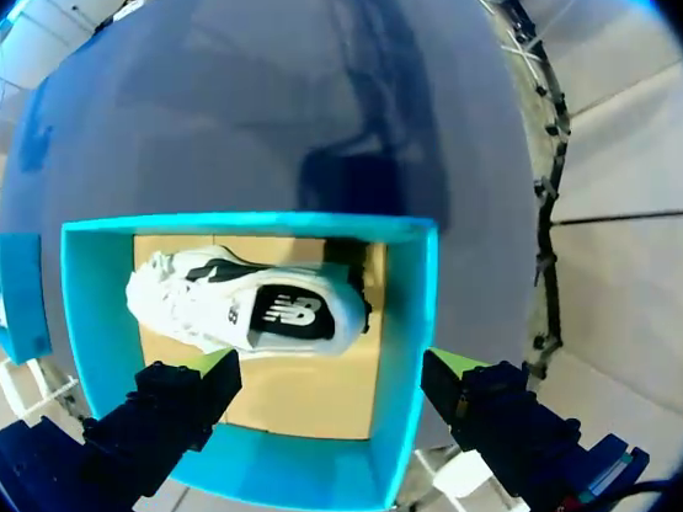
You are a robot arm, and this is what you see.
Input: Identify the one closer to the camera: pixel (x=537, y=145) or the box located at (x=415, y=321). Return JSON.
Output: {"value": "box located at (x=415, y=321)"}
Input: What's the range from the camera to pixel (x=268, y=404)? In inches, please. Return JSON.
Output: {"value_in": 11.9}
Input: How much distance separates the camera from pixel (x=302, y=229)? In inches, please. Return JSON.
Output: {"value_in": 7.7}
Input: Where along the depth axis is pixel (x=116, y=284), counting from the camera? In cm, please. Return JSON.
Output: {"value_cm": 25.4}
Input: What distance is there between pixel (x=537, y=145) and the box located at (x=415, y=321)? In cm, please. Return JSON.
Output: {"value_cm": 151.2}
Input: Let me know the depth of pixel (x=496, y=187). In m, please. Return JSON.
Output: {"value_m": 0.306}
